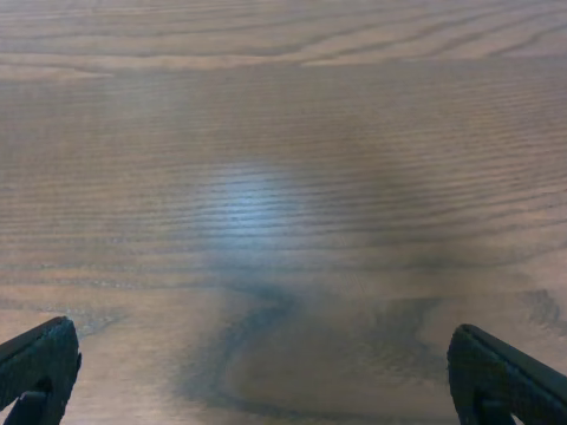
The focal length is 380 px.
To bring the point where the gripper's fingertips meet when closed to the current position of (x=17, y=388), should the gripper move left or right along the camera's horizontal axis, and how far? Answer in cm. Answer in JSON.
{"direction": "left", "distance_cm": 4.6}

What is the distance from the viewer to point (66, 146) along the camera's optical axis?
239 mm

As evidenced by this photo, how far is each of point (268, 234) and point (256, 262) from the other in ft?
0.06

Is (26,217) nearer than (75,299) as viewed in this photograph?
No

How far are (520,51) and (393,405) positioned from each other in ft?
0.91

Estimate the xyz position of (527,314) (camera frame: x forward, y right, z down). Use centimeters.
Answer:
(19.6, 12.0, 5.0)

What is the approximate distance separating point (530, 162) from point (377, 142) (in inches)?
3.70

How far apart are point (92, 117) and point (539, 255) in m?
0.28

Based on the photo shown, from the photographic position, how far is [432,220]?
22.1 centimetres

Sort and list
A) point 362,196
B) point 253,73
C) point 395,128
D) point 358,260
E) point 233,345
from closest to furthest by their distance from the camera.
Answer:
point 233,345
point 358,260
point 362,196
point 395,128
point 253,73

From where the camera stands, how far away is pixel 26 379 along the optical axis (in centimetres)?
7.5

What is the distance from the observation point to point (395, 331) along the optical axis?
189 mm

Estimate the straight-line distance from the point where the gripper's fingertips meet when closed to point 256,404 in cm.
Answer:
9.1

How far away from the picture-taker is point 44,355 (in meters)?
0.08

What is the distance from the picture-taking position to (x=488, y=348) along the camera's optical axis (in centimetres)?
8.0

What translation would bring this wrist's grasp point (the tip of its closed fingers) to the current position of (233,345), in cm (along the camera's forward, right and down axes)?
(8.7, -1.8, 2.9)

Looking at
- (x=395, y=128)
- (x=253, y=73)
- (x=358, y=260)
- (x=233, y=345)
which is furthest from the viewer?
(x=253, y=73)

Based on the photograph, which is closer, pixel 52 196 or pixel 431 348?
pixel 431 348

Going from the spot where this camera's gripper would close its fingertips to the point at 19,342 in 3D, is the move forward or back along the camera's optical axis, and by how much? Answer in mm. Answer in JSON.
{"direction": "back", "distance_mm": 20}

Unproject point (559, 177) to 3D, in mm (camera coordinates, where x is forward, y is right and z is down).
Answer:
(240, 166, -21)

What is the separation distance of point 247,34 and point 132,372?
0.26 meters

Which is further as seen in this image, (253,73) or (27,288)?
(253,73)

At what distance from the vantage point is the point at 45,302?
0.19m

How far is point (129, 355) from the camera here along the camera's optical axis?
0.18 metres

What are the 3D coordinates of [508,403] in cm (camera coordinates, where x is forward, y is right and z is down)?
(7.4, 4.2, 3.6)

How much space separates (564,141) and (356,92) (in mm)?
136

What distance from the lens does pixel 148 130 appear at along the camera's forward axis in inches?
9.76
